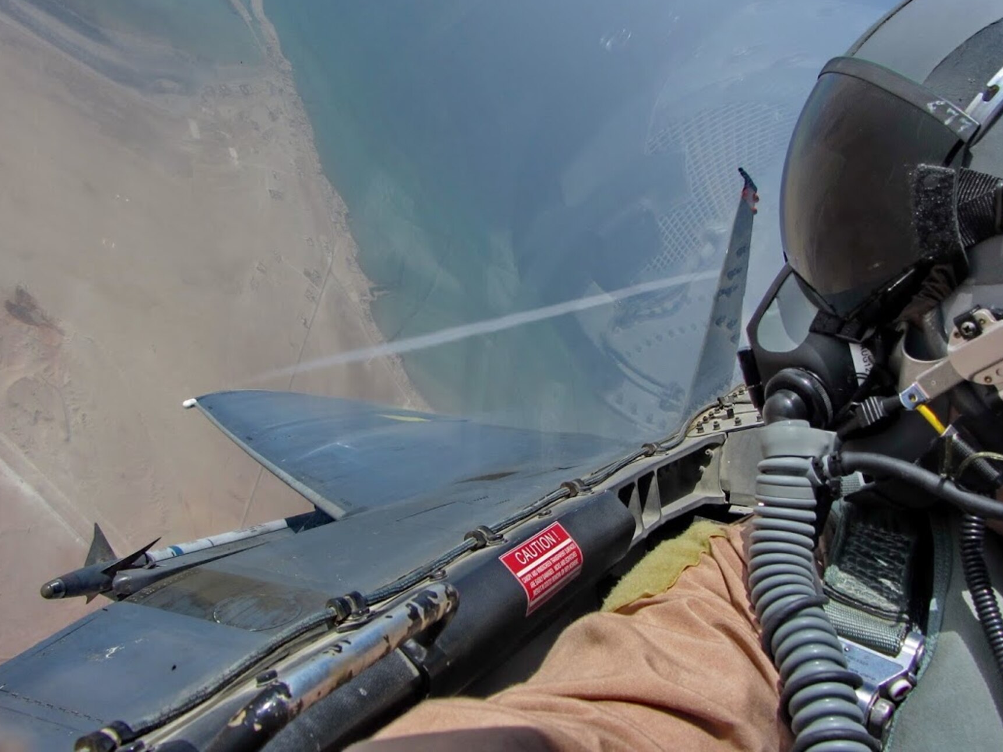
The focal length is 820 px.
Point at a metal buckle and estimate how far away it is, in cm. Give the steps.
Location: (883, 677)
Opposite edges: (870, 731), (908, 631)
Apparent size = sqrt((908 - 870)^2 + (731 - 631)^2) = 107 px
True size ≈ 6.8 cm
Depth = focal length * true size / apparent size = 820 * 6.8 / 107 = 52.1 cm
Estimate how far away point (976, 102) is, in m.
0.498
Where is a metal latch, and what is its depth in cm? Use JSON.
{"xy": [981, 356], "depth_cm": 48.6}
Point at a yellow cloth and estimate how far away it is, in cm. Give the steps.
Location: (664, 564)
Opposite edges: (602, 610), (723, 523)
Apparent size = sqrt((723 - 602)^2 + (610 - 523)^2) = 149 px
True size ≈ 13.2 cm
Depth = focal length * true size / apparent size = 820 * 13.2 / 149 = 72.6 cm
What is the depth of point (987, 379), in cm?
48.8
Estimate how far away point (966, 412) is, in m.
0.511
